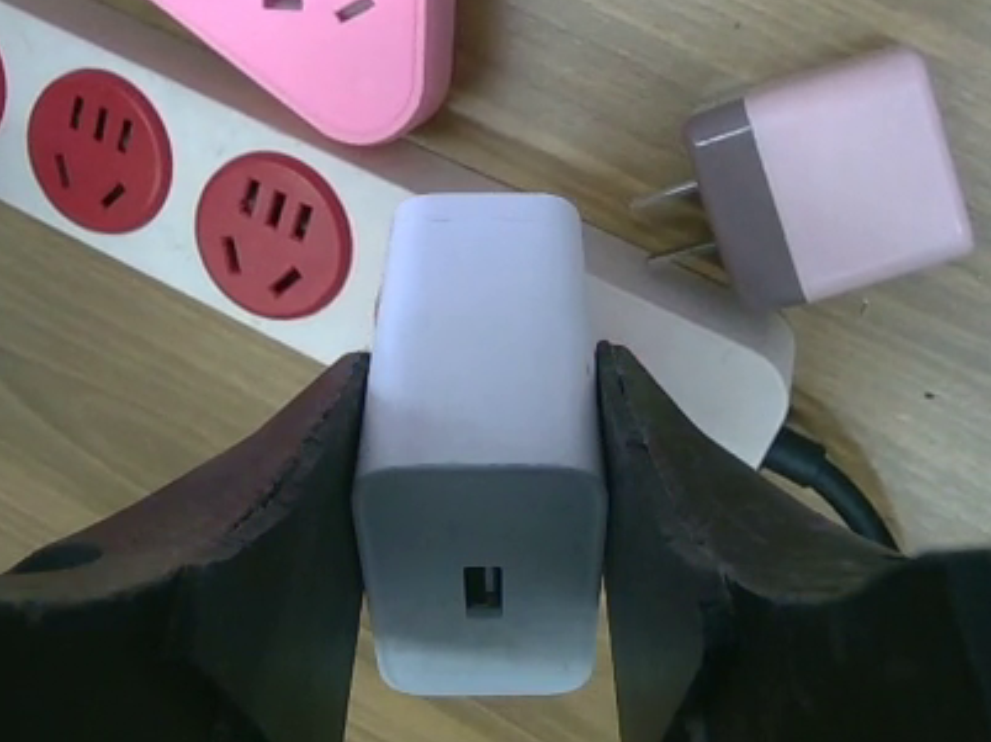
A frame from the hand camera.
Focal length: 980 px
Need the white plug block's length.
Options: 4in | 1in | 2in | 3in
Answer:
3in
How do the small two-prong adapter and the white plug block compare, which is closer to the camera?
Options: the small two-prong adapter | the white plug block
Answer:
the white plug block
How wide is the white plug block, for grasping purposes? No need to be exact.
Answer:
1in.
